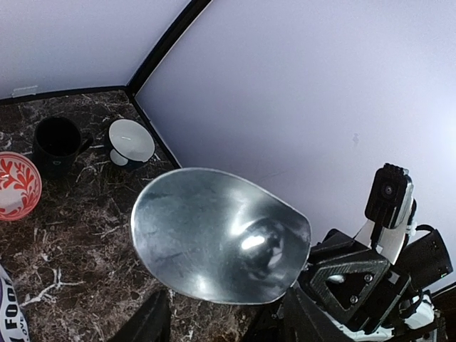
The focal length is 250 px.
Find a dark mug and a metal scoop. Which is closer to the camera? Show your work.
Dark mug: pixel (59, 142), depth: about 38.9 cm
Metal scoop: pixel (212, 235), depth: about 11.2 cm
Depths: 11.2 < 38.9
Answer: metal scoop
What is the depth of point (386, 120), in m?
0.426
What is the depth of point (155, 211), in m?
0.091
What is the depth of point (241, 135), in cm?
60.2
